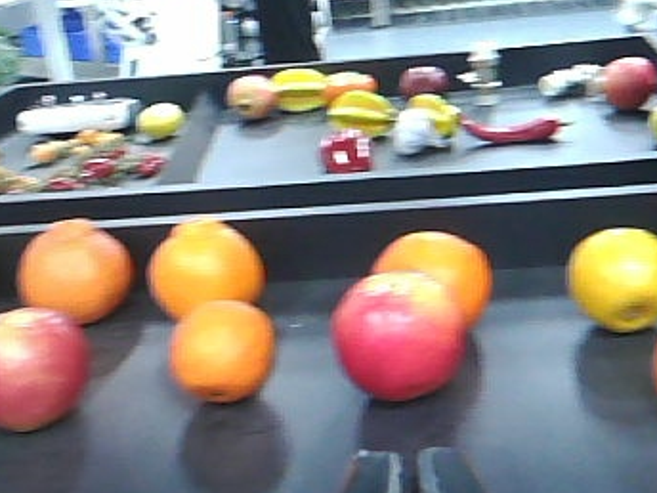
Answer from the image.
**Looking at this photo, would you say the surface at (304, 123) is nearer to the camera than the surface at (602, 169)? (yes/no)**
No.

**Looking at this photo, would you say the surface at (371, 75) is nearer to the camera than the surface at (398, 398)? (yes/no)**
No.

**Looking at this photo, would you say the surface at (382, 77) is nearer to the camera than the surface at (573, 150)? (yes/no)**
No.

**Depth estimate for the surface at (86, 492), please. Give it in feet.**
Approx. 2 ft.

**Let me check the distance from the surface at (398, 398) to the surface at (573, 150). Give it in feet.**
Approx. 2 ft.

